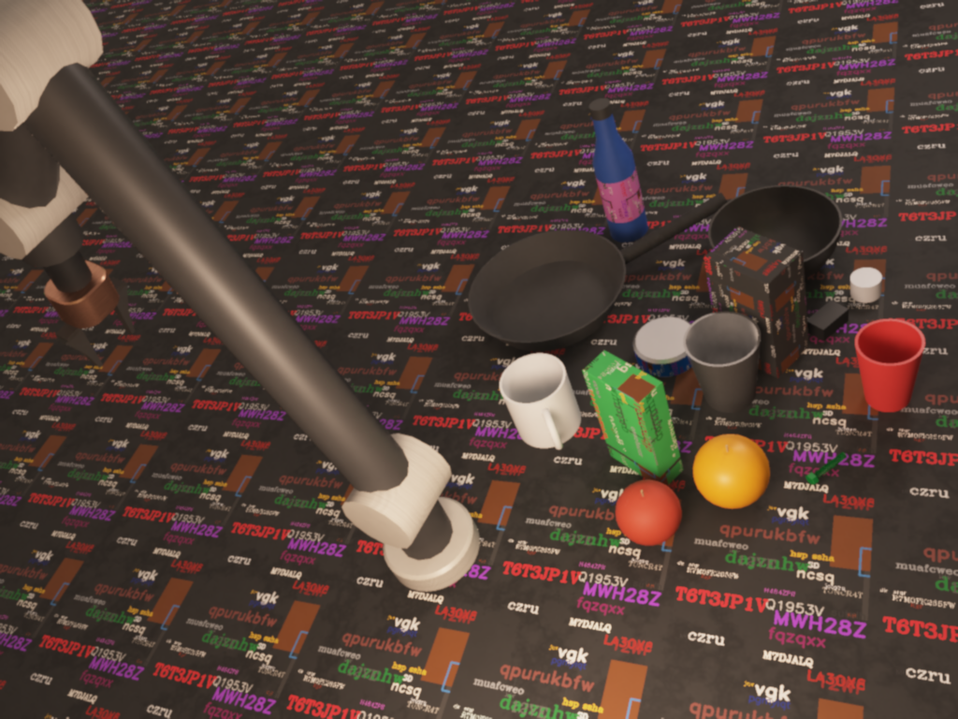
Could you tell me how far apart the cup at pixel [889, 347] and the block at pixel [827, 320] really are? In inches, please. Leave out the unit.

4.3

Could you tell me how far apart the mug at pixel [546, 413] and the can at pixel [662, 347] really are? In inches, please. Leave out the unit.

7.6

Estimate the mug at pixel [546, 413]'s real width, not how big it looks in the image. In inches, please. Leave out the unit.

3.3

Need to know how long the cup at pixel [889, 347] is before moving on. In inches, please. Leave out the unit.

4.2

